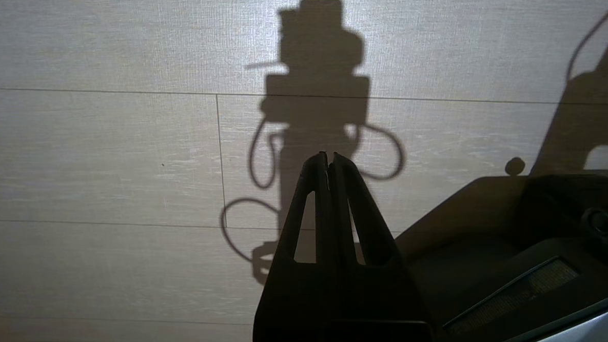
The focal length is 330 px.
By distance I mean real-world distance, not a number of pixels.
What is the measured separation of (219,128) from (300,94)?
116 millimetres

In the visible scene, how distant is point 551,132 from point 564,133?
0.65 inches

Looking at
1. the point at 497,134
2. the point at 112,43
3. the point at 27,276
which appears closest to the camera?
the point at 112,43

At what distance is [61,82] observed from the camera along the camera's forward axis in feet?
1.362

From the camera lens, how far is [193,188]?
0.468m

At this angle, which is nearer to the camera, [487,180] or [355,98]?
[355,98]

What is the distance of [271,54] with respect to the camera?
40.1 cm

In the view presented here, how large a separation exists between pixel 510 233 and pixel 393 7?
36.0cm

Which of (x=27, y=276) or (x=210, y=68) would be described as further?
(x=27, y=276)

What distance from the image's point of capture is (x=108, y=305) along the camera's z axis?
559mm

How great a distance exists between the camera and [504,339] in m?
0.265

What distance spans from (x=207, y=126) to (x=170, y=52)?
0.099 m

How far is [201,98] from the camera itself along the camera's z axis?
0.421 meters

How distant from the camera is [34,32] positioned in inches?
15.45

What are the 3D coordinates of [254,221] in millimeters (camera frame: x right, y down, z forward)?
(-73, 74, 488)

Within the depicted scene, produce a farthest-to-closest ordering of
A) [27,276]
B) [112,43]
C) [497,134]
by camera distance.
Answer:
1. [27,276]
2. [497,134]
3. [112,43]

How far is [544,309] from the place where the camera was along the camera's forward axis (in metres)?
0.260

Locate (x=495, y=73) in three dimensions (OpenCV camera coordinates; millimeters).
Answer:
(234, -119, 411)

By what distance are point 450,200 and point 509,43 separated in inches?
8.29

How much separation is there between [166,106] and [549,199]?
0.487 meters

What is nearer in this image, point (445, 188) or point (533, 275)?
point (533, 275)

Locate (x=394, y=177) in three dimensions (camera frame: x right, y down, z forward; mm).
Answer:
(125, 9, 463)

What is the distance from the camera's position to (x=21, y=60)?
40.6 centimetres
